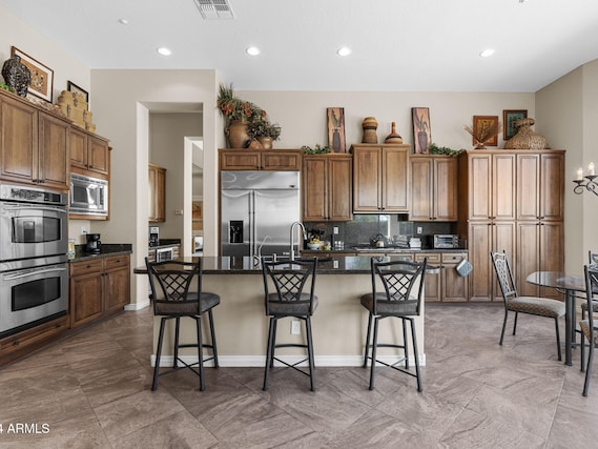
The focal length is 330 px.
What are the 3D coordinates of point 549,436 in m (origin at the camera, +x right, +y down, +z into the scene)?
(1.51, 1.28, 1.92)

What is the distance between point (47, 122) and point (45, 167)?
0.47m

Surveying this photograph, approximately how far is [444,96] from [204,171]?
418 centimetres

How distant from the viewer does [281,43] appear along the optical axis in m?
4.07

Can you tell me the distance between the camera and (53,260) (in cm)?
340

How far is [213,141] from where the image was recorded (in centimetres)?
491

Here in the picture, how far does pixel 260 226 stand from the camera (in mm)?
5004

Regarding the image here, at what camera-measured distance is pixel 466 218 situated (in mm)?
5036

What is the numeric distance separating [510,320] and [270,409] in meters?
3.67

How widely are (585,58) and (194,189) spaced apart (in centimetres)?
952

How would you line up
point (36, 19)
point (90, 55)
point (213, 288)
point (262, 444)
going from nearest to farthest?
point (262, 444), point (213, 288), point (36, 19), point (90, 55)

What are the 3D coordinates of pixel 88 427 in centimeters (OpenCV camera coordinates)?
(-133, 128, 212)

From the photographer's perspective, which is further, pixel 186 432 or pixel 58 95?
pixel 58 95

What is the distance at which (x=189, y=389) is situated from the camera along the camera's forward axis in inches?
100

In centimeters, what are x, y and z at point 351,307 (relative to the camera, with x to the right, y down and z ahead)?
(47, 74, 291)

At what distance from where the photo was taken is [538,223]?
16.1 ft

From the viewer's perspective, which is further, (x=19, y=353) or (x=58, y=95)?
(x=58, y=95)

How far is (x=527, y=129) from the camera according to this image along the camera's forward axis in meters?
5.07

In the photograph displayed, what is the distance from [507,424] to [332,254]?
3154mm

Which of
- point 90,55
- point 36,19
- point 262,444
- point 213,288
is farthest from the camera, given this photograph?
point 90,55

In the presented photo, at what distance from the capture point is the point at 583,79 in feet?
14.6

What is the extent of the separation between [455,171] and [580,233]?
6.29ft

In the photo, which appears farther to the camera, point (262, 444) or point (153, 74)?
point (153, 74)
